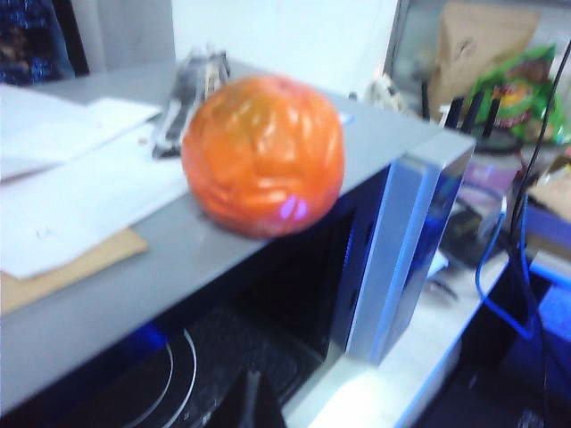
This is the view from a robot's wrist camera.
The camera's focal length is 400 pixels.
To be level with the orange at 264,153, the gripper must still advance 8.9 cm.
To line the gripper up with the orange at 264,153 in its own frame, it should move 0.3 cm to the left and 2.2 cm up.
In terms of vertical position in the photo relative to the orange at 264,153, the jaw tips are further down.
